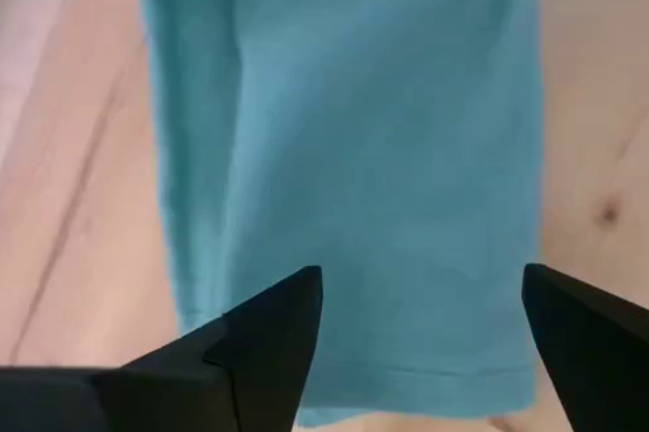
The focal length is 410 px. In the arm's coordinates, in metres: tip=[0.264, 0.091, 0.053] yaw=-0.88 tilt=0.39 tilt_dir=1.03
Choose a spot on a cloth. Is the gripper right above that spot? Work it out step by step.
Cloth: at (349, 91)
Spot straight below the gripper: (432, 264)
Error right in the picture ≈ -0.034 m
Error up in the picture ≈ 0.071 m
Picture right, in the arm's axes = (cos(yaw), sin(yaw)) = (cos(-0.88), sin(-0.88)) = (0.637, -0.771)
Picture up, in the arm's axes = (-sin(yaw), cos(yaw)) = (0.771, 0.637)
Move = error right · picture right + error up · picture up = -0.034 · (0.637, -0.771) + 0.071 · (0.771, 0.637) = (0.033, 0.071) m
New position = tip + move = (0.264, 0.091) + (0.033, 0.071) = (0.297, 0.162) m
Length of the move = √(0.033² + 0.071²) = 0.078 m
Lined up (within 0.02 m)? 0.078 ≥ 0.02, so no
